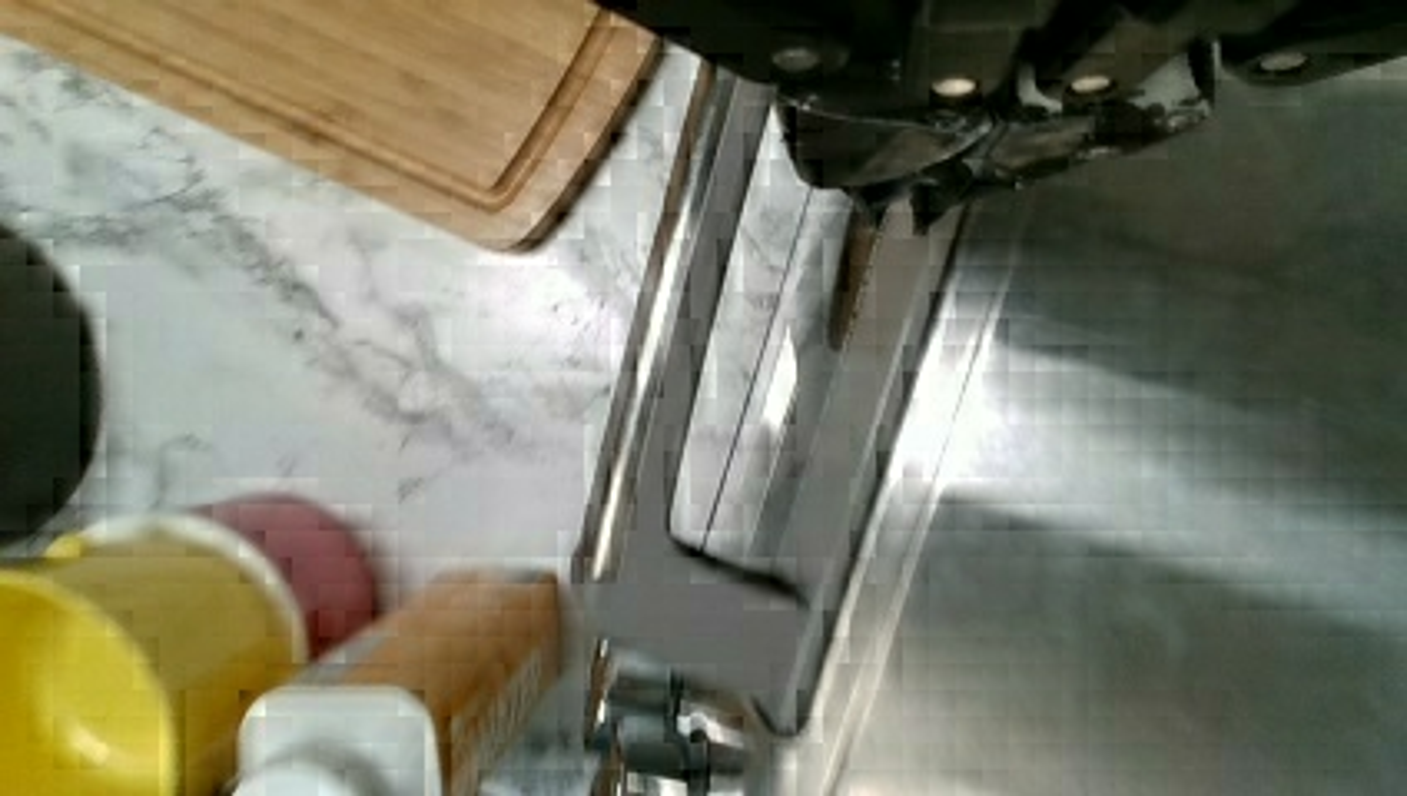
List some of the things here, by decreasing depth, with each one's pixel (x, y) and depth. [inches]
1. black round pan: [48, 349], 17.7 in
2. dark red cup: [323, 562], 16.7 in
3. wooden cutting board: [479, 121], 16.6 in
4. orange bottle with white cap: [429, 694], 12.1 in
5. yellow cup: [134, 655], 11.6 in

